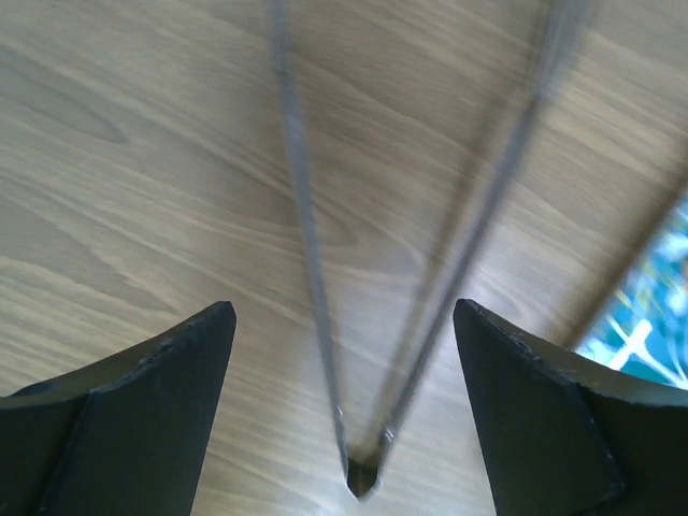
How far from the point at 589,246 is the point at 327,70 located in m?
0.15

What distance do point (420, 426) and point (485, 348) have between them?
0.14 meters

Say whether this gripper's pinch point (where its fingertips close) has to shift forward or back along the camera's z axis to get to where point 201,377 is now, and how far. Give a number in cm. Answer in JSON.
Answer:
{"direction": "back", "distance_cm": 3.3}

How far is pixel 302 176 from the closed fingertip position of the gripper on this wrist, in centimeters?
7.9

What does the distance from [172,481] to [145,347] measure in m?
0.03

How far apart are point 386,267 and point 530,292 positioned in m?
0.08

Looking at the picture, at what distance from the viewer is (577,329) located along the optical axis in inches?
8.77

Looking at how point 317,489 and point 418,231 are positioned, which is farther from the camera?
point 317,489

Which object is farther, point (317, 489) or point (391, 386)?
point (317, 489)

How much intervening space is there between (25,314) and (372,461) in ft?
0.68

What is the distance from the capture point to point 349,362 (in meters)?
0.23

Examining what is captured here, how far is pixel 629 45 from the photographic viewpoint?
18.4 centimetres

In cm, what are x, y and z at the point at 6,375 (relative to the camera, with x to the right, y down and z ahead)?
(-18.9, 6.3, 23.0)

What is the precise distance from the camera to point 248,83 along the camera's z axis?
7.39 inches

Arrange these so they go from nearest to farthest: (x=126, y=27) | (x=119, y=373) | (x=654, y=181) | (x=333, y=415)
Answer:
(x=119, y=373) → (x=126, y=27) → (x=654, y=181) → (x=333, y=415)

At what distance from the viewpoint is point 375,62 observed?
186mm

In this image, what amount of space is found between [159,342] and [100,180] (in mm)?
134

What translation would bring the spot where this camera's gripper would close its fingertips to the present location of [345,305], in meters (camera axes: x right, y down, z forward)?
(0.001, 0.006, 0.070)

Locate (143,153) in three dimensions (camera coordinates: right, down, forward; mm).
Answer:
(-96, -51, 196)

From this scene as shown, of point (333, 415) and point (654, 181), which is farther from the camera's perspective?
point (333, 415)

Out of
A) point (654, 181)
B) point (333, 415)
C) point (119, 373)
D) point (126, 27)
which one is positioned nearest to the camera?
point (119, 373)

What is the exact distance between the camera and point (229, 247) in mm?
210

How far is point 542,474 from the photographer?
0.274 ft

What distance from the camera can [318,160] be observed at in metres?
0.20

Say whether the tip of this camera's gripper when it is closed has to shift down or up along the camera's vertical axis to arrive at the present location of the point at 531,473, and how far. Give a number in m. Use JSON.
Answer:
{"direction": "down", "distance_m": 0.027}

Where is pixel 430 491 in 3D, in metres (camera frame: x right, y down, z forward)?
(0.051, 0.142, 0.257)

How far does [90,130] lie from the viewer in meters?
0.19
